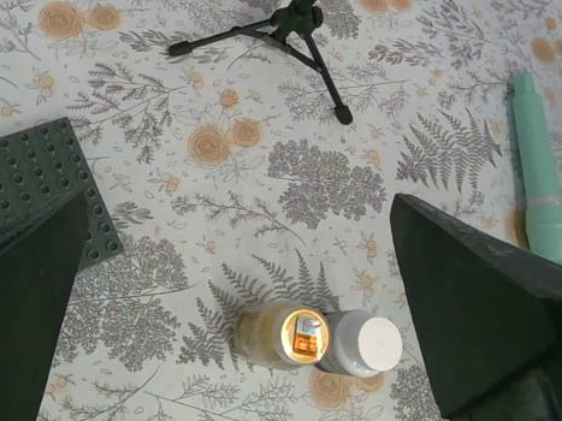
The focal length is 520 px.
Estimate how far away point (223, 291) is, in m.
0.449
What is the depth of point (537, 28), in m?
0.706
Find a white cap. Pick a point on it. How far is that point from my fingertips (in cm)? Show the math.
Where the fingertips would meet: pixel (236, 204), depth ~ 14.9 cm
White cap: pixel (382, 347), depth ~ 38.4 cm
Forward = object depth - fingertip depth = 38.4 - 14.9 = 23.5 cm
Right of the fingertips ~ 10.5 cm
Down from the fingertips ~ 13.6 cm
Total distance = sqrt(forward**2 + right**2 + down**2) = sqrt(23.5**2 + 10.5**2 + 13.6**2) = 29.1 cm
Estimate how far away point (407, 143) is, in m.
0.567
